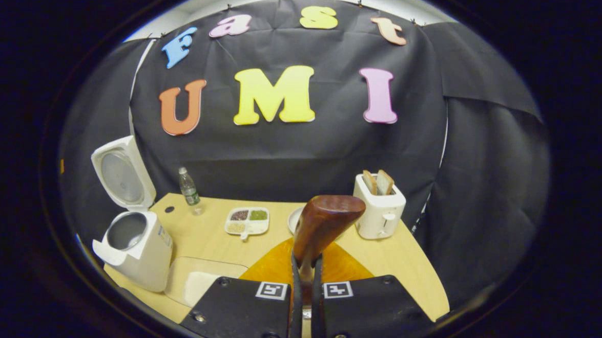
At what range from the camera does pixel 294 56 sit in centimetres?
59.5

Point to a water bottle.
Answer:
(189,188)

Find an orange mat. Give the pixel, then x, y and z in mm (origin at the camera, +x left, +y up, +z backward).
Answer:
[277, 265], at (16, -73, -92)

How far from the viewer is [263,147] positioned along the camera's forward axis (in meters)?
0.714

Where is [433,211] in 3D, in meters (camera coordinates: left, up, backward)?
(-0.821, -0.293, -0.737)

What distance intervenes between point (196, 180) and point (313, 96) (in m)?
0.749

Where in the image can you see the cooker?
(136, 249)

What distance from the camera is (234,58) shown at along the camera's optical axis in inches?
22.45

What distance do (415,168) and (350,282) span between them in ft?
3.037

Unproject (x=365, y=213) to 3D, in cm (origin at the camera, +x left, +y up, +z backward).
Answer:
(-18.7, -14.7, -44.0)

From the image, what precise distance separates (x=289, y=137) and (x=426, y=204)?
0.981 metres

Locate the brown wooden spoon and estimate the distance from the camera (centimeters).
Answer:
(326, 221), 7.7 centimeters

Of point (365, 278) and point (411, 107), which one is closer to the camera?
point (365, 278)

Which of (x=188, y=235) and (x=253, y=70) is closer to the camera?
(x=188, y=235)

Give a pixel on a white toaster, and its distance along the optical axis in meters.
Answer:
(379,206), 0.398 meters

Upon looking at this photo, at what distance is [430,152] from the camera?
717 mm

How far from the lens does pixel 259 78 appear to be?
623 mm

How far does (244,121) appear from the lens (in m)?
0.682

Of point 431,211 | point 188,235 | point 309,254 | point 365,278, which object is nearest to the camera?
point 365,278

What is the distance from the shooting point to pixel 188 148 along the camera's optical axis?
0.686m

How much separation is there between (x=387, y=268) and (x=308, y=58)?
0.965 metres

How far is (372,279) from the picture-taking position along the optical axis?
0.060 m

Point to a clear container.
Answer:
[200, 280]
